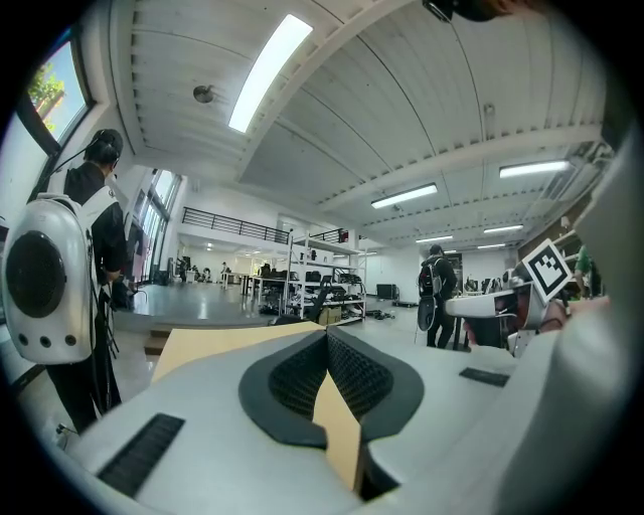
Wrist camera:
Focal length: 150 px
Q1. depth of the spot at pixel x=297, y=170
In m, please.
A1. Around 2.298 meters

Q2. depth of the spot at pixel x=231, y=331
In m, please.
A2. Around 0.800 meters

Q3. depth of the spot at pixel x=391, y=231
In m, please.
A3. Around 4.836 meters

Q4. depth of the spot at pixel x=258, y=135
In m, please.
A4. Around 1.403 meters

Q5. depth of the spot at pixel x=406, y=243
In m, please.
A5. Around 5.006 meters

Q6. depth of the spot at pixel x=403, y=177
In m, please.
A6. Around 2.032 meters

